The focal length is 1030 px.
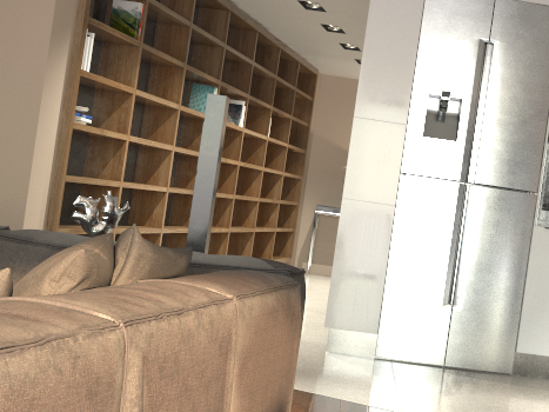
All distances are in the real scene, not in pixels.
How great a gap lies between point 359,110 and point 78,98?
1934 mm

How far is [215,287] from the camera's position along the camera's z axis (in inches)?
106

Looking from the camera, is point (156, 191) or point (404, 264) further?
point (156, 191)

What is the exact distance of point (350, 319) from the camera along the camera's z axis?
21.1 ft

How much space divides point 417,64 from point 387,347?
70.0 inches

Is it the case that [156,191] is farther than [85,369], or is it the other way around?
[156,191]

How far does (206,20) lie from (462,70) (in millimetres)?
3351

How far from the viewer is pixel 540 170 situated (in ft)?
20.8

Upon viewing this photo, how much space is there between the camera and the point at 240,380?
270cm

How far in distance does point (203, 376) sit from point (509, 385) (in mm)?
3938

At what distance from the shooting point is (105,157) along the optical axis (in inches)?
290

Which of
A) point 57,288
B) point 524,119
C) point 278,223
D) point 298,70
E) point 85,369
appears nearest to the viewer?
point 85,369

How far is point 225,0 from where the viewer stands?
29.1 ft

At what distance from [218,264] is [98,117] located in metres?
4.12

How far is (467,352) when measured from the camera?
20.9 ft

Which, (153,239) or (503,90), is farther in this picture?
(153,239)

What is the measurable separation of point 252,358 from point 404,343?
376 centimetres

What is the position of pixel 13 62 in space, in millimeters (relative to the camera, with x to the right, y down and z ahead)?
(-1435, -802, 6183)

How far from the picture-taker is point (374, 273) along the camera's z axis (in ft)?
21.1

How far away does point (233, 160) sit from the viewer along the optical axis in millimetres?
9828

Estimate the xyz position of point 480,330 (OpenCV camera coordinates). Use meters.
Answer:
(1.28, 0.78, 6.36)

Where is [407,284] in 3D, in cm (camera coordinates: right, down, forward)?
(82, 49, 641)

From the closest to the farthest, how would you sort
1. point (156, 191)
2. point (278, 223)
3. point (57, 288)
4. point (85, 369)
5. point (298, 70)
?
point (85, 369), point (57, 288), point (156, 191), point (298, 70), point (278, 223)
